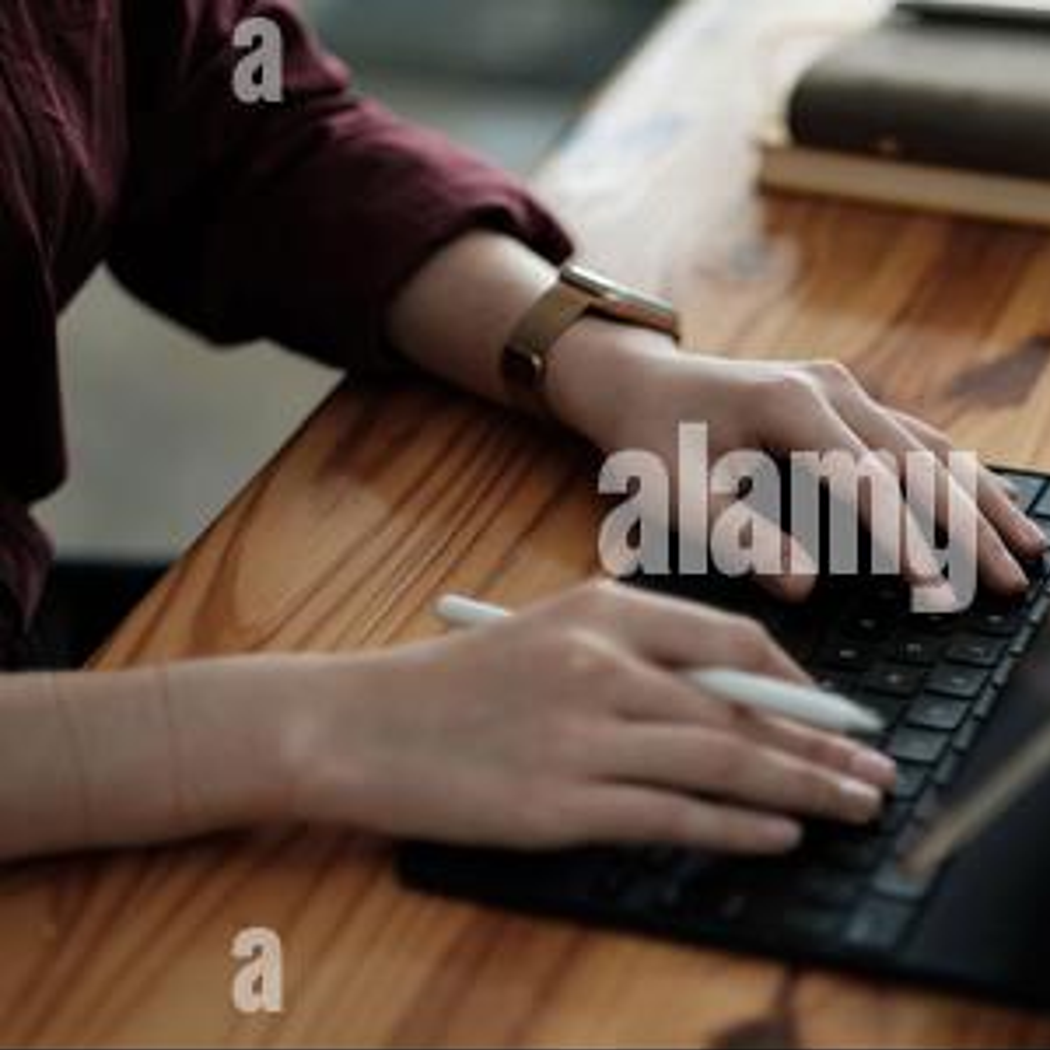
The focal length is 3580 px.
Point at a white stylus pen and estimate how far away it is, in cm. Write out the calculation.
Position in the image: (715, 680)
Edge pixels: (439, 603), (883, 726)
Apparent span = √((883 - 439)² + (726 - 603)²) = 461 px
Physical span ≈ 16.0 cm
Depth = focal length × physical span / apparent span = 3580 × 16.0 / 461 = 124.3 cm
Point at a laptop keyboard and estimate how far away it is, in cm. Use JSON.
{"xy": [918, 740], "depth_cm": 127.6}
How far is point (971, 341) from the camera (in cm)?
158.0
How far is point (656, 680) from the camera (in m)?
1.248
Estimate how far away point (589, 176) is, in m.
1.752
